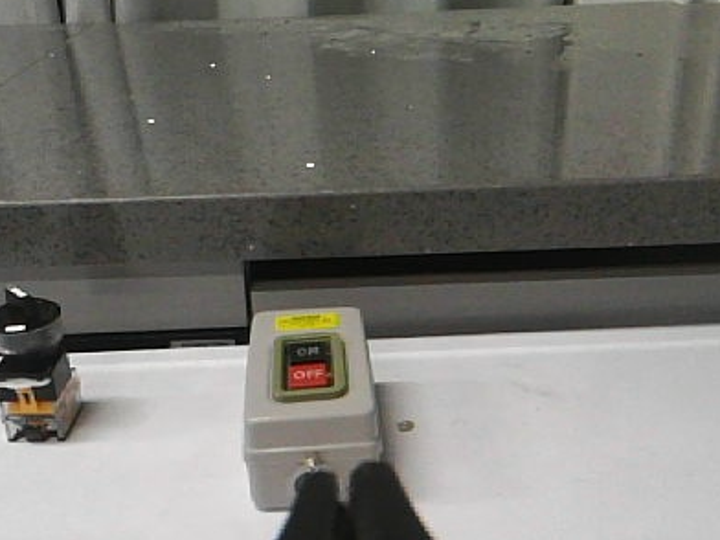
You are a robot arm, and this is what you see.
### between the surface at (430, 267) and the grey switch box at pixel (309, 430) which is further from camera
The surface at (430, 267).

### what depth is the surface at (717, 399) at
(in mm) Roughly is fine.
About 473 mm.

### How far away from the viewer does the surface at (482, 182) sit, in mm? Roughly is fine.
About 504 mm.

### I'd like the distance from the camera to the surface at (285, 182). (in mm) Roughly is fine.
About 512 mm.

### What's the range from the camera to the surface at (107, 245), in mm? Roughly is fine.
About 499 mm.

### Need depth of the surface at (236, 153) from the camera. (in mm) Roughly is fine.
About 568 mm.

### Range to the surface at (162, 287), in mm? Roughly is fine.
About 529 mm.

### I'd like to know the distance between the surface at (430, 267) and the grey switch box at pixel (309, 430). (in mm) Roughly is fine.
About 186 mm.

